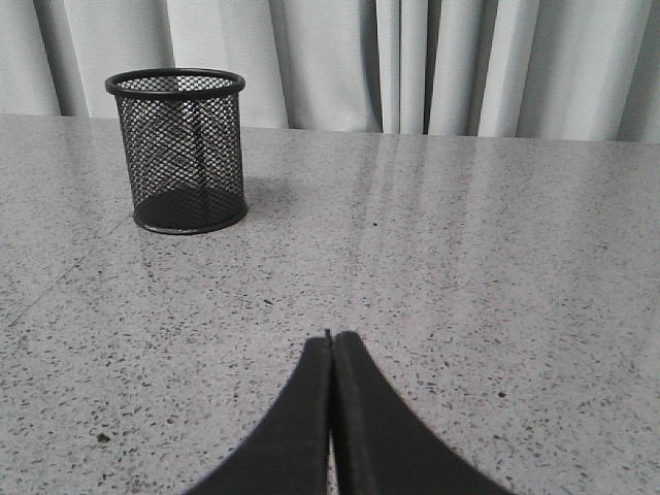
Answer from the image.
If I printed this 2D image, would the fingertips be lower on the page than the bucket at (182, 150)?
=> Yes.
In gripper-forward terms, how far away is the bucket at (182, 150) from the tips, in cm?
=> Along where the gripper points, the separation between its tips and the bucket at (182, 150) is 22.8 centimetres.
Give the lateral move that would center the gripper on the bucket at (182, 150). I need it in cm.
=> The left/right gap between the gripper fingers and the bucket at (182, 150) measures 9.5 centimetres to the left.
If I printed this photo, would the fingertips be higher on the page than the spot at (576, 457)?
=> Yes.
